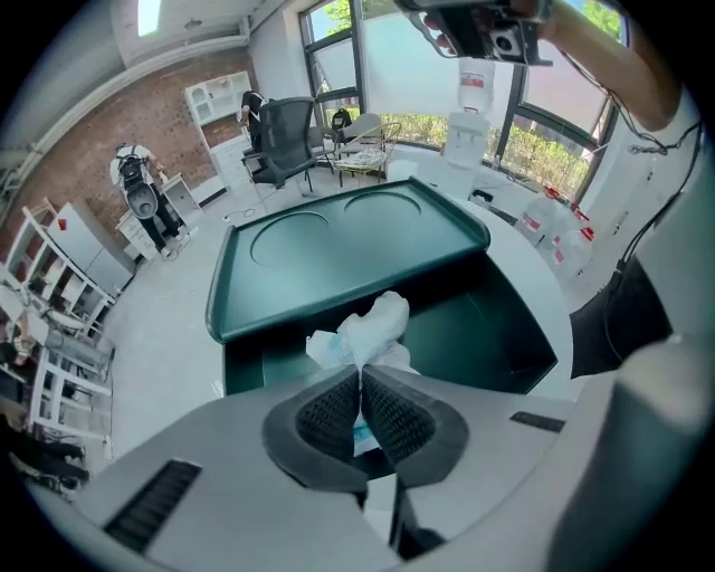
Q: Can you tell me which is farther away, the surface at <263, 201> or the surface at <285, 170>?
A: the surface at <263, 201>
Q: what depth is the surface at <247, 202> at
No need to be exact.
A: 2.3 m
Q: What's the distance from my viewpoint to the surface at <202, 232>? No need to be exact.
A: 1.9 m
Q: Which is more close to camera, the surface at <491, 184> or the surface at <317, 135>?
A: the surface at <491, 184>
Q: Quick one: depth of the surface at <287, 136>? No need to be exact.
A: 1.2 m
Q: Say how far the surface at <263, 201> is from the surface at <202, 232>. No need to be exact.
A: 1.2 m
